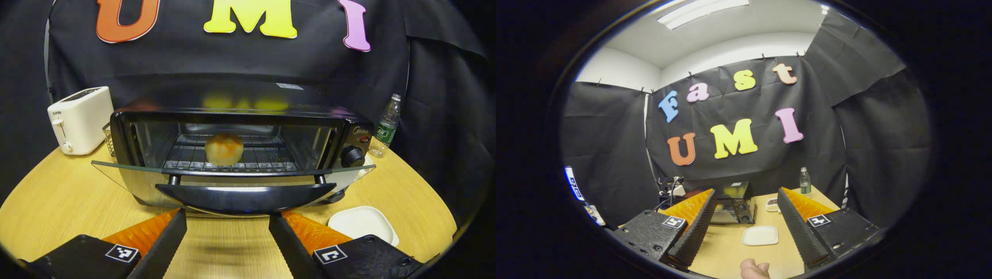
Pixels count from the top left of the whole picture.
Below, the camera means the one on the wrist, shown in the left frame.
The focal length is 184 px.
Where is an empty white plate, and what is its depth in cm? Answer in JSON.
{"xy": [361, 222], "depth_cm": 21.8}
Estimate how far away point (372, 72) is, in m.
0.582
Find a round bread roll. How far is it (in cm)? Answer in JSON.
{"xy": [225, 148], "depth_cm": 28.0}
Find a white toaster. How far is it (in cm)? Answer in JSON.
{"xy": [80, 119], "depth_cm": 32.1}
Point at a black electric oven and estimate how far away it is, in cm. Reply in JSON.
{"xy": [240, 120], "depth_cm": 16.8}
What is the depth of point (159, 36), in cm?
48.4
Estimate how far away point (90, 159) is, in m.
0.342
